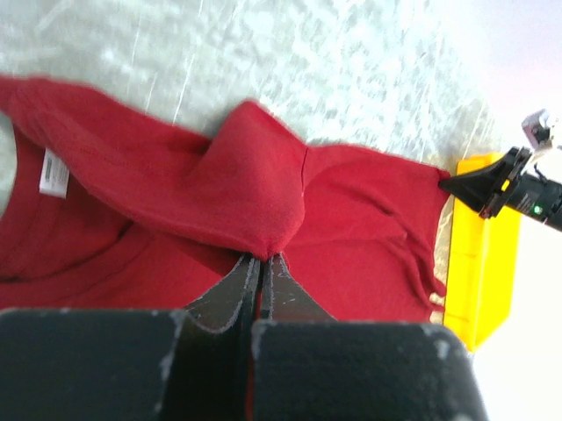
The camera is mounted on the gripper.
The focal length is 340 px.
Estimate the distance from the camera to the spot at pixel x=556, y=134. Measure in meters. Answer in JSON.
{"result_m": 0.437}
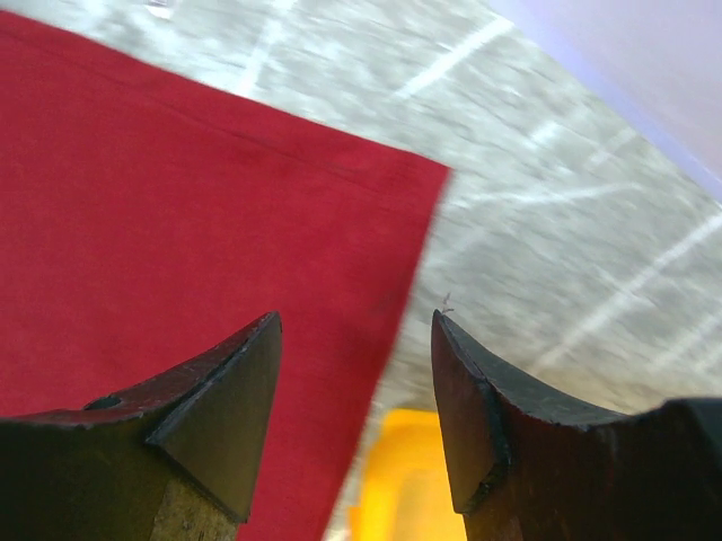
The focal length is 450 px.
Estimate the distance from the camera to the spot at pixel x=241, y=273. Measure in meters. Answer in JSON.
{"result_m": 0.206}
